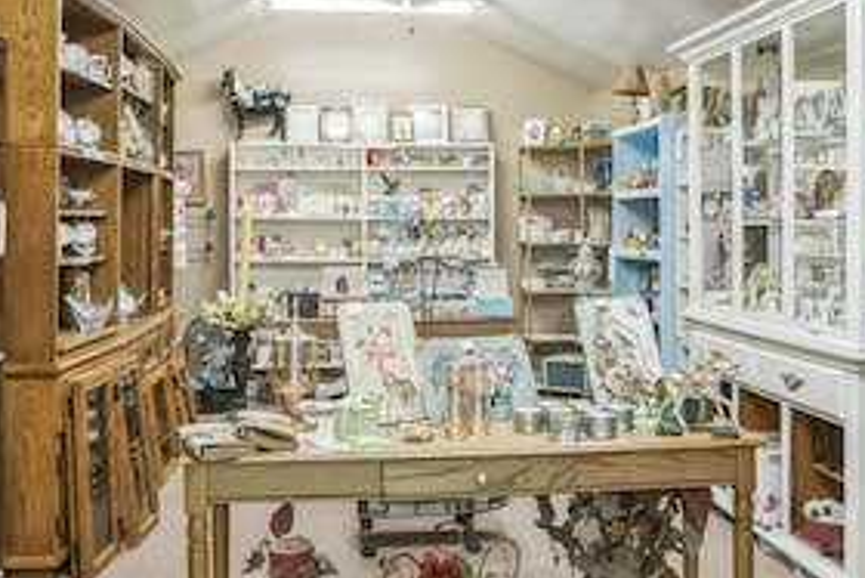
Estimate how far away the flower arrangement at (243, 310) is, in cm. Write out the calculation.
Edge pixels: (201, 312), (276, 311)
Actual size ≈ 33.0 cm
Size in the image = √((276 - 201)² + (312 - 311)²) = 75 px
Focal length ≈ 990 px
Depth = focal length × actual size / size in the image = 990 × 33.0 / 75 = 435.6 cm
